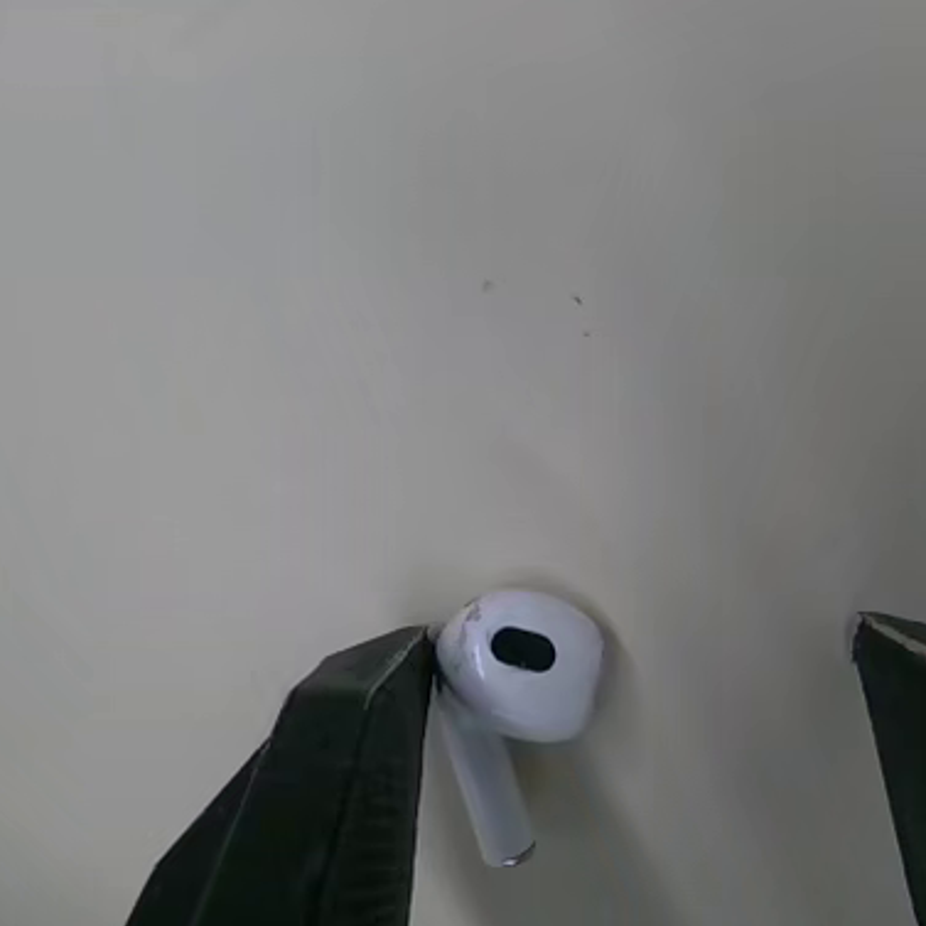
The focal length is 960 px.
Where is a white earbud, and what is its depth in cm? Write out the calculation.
Position in the image: (519, 652)
Edge pixels: (442, 725), (579, 731)
Span in pixels = sqrt((579 - 442)^2 + (731 - 725)^2) = 137 px
True span ≈ 1.5 cm
Distance from the camera = focal length * true span / span in pixels = 960 * 1.5 / 137 = 10.5 cm
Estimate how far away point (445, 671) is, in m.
0.103
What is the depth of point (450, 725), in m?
0.105
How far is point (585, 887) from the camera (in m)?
0.110
